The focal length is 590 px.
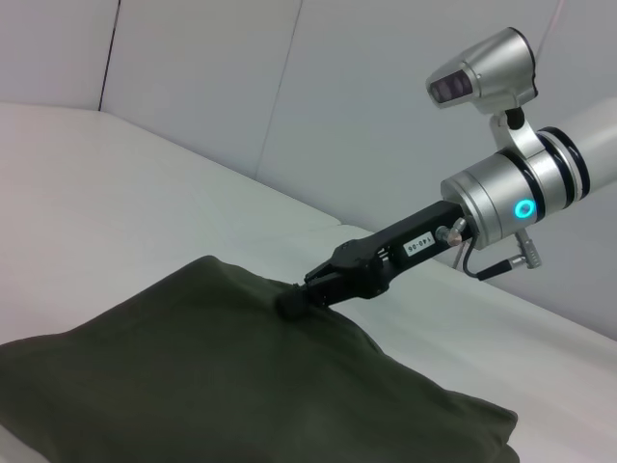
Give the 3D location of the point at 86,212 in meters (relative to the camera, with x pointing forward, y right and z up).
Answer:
(0.654, -0.239, 0.025)

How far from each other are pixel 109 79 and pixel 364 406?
0.957m

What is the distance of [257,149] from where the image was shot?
104.0 cm

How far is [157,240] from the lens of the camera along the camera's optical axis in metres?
0.637

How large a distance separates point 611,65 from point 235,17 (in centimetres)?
59.9

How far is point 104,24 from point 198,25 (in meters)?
0.197

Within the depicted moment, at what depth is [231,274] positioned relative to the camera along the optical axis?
0.560 meters

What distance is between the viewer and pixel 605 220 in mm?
775

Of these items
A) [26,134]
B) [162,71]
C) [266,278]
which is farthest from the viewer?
[162,71]

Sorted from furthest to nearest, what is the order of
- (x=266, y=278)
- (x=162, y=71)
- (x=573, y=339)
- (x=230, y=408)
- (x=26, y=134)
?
(x=162, y=71)
(x=26, y=134)
(x=573, y=339)
(x=266, y=278)
(x=230, y=408)

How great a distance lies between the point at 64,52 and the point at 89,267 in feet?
2.292

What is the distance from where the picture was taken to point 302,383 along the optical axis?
438 millimetres

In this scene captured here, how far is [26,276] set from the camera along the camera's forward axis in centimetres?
47.9

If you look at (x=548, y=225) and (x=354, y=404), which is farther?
(x=548, y=225)

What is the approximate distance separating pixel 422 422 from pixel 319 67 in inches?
26.47

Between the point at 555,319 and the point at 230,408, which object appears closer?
the point at 230,408

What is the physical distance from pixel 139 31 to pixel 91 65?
113 mm

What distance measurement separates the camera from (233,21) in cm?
102.8

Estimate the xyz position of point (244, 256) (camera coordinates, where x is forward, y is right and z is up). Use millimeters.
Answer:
(670, -66, -24)

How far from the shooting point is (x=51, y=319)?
0.429 m

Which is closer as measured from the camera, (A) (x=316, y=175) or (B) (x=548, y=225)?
(B) (x=548, y=225)

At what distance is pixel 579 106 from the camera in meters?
0.775

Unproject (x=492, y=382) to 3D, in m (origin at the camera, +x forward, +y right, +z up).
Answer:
(0.548, 0.176, -0.136)
